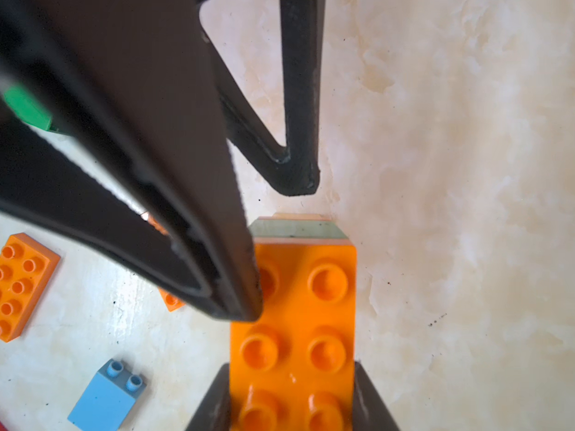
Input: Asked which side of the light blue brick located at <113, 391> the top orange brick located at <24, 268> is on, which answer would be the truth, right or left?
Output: left
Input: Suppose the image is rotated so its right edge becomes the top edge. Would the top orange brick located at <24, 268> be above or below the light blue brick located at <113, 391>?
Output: below
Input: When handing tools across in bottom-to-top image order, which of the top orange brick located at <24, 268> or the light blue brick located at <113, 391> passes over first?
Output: the light blue brick
